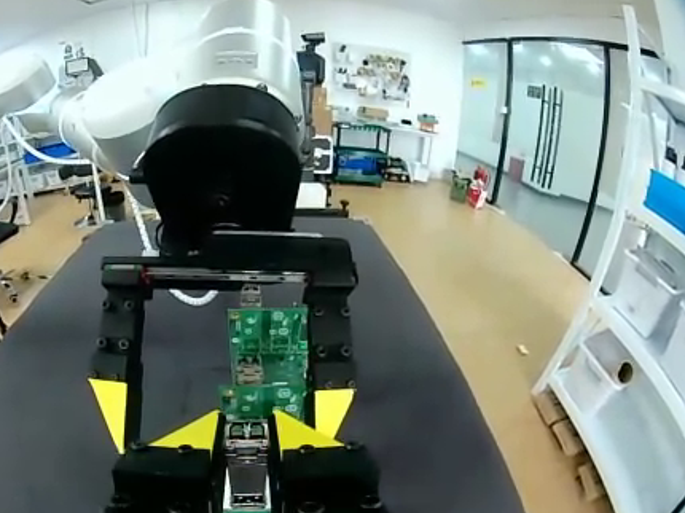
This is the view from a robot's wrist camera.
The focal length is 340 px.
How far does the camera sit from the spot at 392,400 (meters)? 0.360 m
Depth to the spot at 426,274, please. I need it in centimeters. 223.6 cm
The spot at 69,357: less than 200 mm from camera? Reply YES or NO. NO
